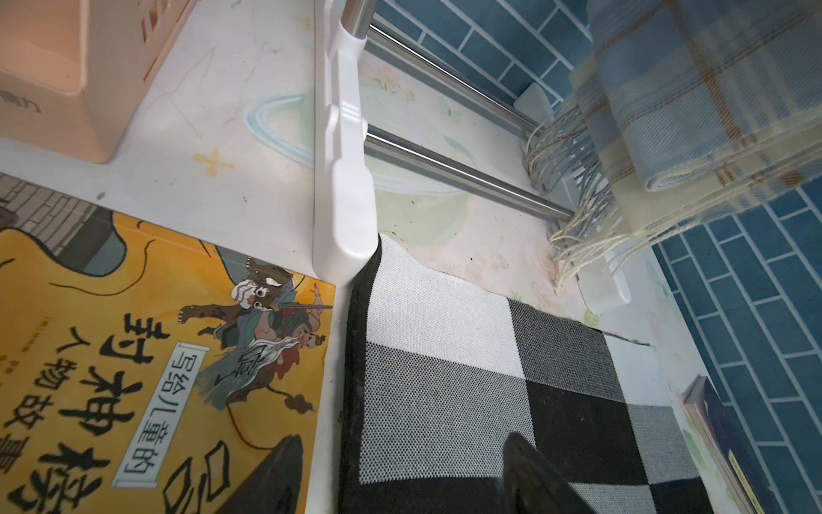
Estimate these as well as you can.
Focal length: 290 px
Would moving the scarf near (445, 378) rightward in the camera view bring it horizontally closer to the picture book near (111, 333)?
no

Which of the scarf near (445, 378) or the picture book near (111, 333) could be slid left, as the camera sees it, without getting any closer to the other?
the picture book

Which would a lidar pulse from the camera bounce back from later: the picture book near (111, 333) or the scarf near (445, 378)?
the scarf

